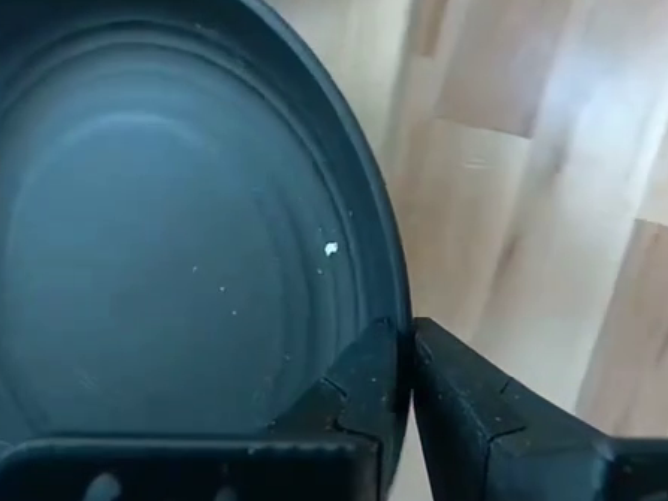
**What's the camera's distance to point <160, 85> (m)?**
0.127

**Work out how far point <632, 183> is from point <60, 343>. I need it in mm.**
191

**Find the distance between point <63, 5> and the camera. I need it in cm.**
12.5

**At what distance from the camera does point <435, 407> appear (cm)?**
8.0

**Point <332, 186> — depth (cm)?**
11.5

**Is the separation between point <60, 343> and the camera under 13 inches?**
yes

